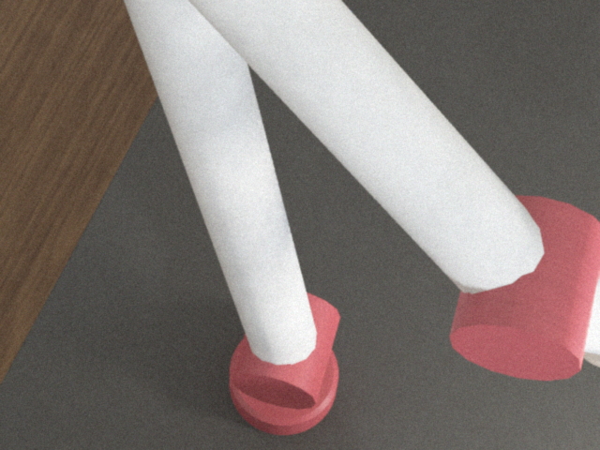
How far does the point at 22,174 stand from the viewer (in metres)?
2.28

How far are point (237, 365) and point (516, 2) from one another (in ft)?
1.59

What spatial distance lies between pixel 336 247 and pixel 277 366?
20.3 centimetres

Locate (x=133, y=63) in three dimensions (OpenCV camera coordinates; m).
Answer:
(-0.252, -0.245, 2.359)

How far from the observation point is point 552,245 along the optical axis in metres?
0.79

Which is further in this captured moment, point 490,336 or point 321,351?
point 321,351

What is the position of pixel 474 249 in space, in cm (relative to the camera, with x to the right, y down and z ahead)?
(8.6, 1.2, 76.9)

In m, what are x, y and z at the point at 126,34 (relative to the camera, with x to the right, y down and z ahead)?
(-0.265, -0.291, 2.379)

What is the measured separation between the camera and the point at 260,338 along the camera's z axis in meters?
1.14

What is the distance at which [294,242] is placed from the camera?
4.464 feet

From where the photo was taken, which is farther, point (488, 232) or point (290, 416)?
point (290, 416)

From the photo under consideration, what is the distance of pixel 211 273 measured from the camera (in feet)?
4.42

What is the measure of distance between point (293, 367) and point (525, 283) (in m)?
0.43

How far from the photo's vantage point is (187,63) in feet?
2.62

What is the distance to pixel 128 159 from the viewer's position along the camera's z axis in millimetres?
1387

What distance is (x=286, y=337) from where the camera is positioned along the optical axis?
1.14 m

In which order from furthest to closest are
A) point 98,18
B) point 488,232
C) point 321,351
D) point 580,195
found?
point 98,18 > point 580,195 > point 321,351 > point 488,232

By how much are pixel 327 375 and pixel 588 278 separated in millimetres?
507

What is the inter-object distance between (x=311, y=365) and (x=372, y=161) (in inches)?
18.57

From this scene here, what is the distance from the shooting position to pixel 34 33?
2374mm

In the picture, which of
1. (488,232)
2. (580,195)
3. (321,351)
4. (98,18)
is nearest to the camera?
(488,232)

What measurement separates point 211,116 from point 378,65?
14.6cm

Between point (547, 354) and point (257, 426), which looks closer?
point (547, 354)
